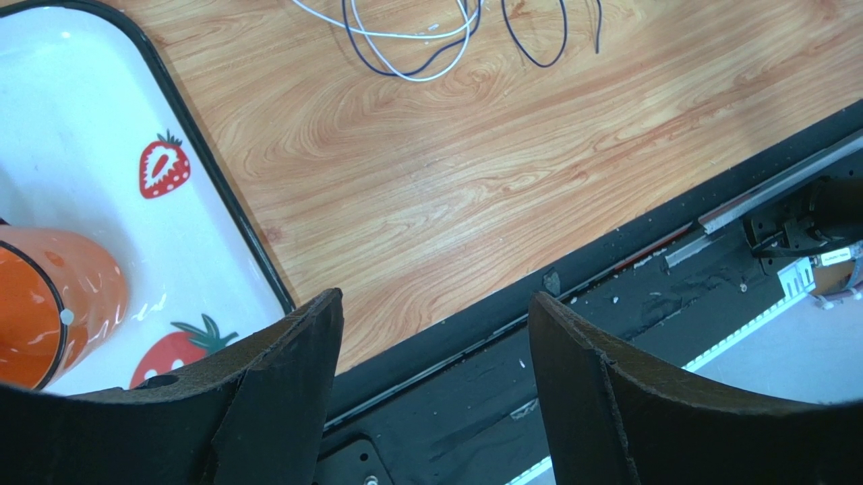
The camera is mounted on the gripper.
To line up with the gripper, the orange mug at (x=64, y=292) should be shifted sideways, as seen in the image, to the right.
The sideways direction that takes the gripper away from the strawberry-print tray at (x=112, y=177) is right.
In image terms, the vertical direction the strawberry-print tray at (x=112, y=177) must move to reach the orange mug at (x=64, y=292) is down.
